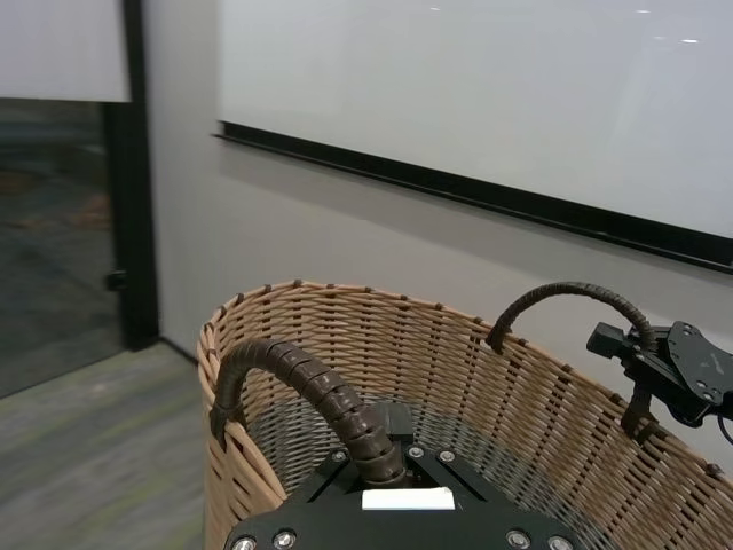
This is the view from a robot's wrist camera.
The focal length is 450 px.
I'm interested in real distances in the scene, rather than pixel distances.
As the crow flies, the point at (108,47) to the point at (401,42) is 38.9 inches.
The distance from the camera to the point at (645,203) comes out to 32.6 inches.
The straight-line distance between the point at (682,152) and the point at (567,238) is 9.6 inches.
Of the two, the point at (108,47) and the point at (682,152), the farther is the point at (108,47).
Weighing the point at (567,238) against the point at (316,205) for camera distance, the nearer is the point at (567,238).
